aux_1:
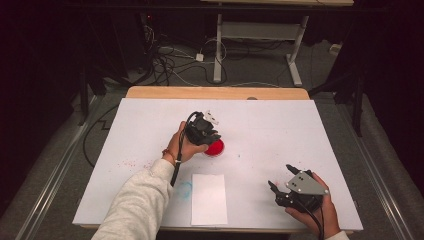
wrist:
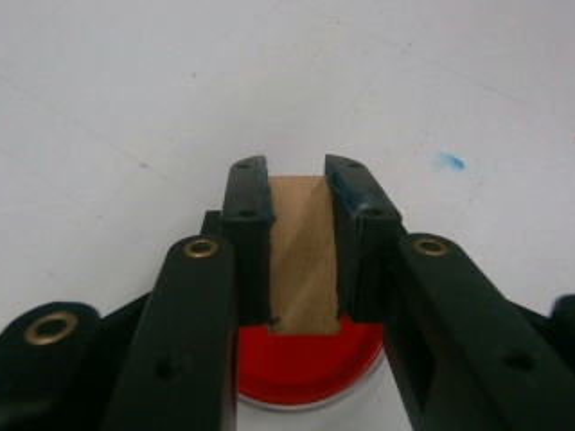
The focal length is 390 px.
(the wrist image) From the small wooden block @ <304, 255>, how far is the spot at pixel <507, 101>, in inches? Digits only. 5.8
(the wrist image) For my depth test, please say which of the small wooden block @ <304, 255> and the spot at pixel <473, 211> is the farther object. spot at pixel <473, 211>
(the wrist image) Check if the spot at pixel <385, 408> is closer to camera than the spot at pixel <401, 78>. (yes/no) yes
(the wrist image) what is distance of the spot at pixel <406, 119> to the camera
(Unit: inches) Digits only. 7.2
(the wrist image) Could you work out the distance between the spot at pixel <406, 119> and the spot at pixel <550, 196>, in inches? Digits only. 2.7
